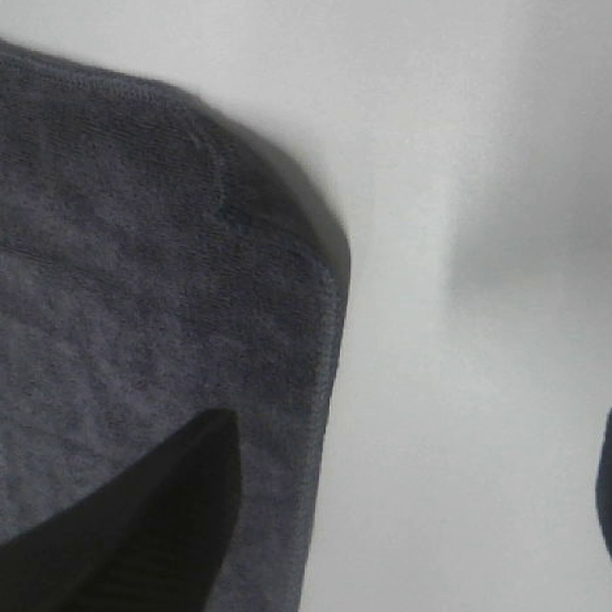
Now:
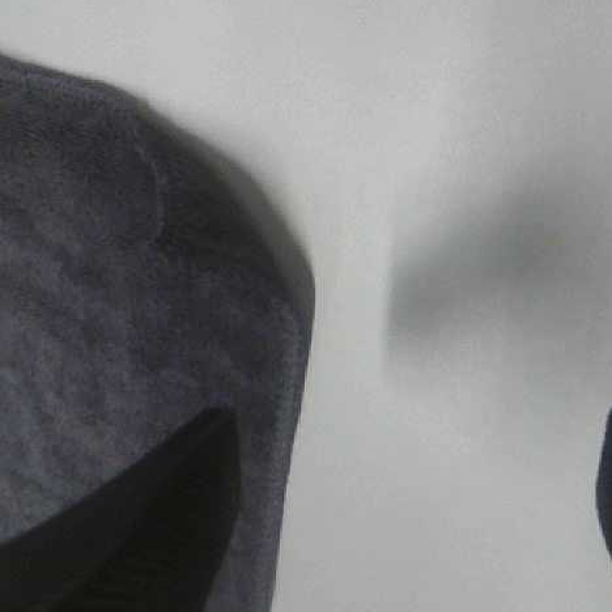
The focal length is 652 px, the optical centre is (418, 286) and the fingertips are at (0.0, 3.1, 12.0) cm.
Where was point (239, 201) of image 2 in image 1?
[283, 182]
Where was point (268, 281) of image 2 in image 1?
[312, 248]
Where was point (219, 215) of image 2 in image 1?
[269, 191]
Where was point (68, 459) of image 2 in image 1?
[120, 424]
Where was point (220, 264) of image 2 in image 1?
[273, 232]
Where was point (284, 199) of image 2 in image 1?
[324, 180]
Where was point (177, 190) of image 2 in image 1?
[233, 169]
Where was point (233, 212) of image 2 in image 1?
[280, 189]
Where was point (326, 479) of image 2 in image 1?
[361, 428]
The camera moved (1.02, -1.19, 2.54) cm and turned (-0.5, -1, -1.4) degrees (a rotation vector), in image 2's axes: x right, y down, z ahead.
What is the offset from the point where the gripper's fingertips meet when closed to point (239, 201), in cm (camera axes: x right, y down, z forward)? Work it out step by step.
In image 1: (283, 182)
Lens distortion: small
Corrected for the turn = (283, 182) rotated by (0.5, 1, 1.4) degrees = (297, 173)
Shift in x = 297 − 239 = 58 px
Pixels from centre = 297 − 418 = -121 px
Depth = (focal length × move right − pixels from centre × move ahead) / shift = (652 × 1.02 − (-121) × 2.54) / 58 = (665.04 − (-307.34)) / 58 = 972.38 / 58 = 16.8 cm
Right of the camera = (x − centre x) × depth / focal length = (239 − 418) × 16.8 / 652 = -4.6 cm
Down from the camera = (y − centre y) × depth / focal length = (201 − 286) × 16.8 / 652 = -2.2 cm
Offset = (right, down, depth) − fingertips = (-4.6, -2.2, 16.8) − (0.0, 3.1, 12.0) = (-4.6, -5.3, 4.8) cm
Between the fingers? no
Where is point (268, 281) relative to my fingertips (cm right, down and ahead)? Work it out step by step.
In image 1: (312, 248)
Lens distortion: small
Corrected for the turn = (312, 248) rotated by (0.5, 1, 1.4) degrees = (325, 240)
Shift in x = 325 − 268 = 57 px
Pixels from centre = 325 − 418 = -93 px
Depth = (focal length × move right − pixels from centre × move ahead) / shift = (652 × 1.02 − (-93) × 2.54) / 57 = (665.04 − (-236.22)) / 57 = 901.26 / 57 = 15.8 cm
Right of the camera = (x − centre x) × depth / focal length = (268 − 418) × 15.8 / 652 = -3.6 cm
Down from the camera = (y − centre y) × depth / focal length = (281 − 286) × 15.8 / 652 = -0.1 cm
Offset = (right, down, depth) − fingertips = (-3.6, -0.1, 15.8) − (0.0, 3.1, 12.0) = (-3.6, -3.2, 3.8) cm
Between the fingers? no
